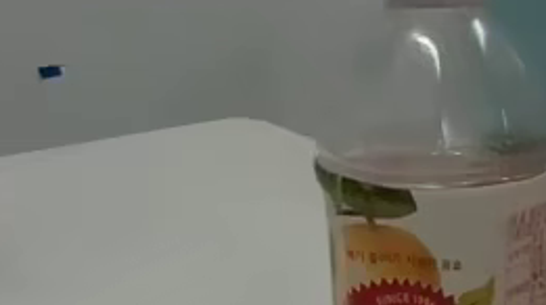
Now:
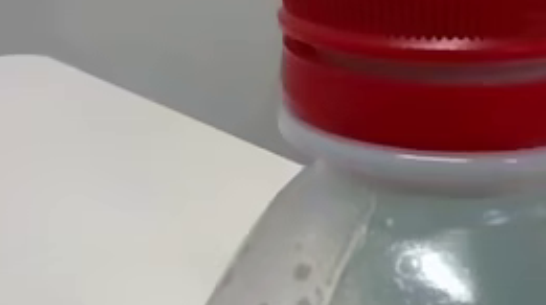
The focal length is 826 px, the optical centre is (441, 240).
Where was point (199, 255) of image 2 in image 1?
hidden
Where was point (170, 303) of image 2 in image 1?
hidden
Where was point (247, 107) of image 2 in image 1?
hidden
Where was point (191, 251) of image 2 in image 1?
hidden
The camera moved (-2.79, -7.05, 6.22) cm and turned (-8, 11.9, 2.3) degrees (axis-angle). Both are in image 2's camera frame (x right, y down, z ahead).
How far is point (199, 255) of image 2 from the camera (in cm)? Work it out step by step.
Same point in image 1: hidden, so can't triangulate
Depth by eye ≈ 44.7 cm
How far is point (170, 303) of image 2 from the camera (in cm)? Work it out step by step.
Same point in image 1: hidden, so can't triangulate
Depth by eye ≈ 40.6 cm
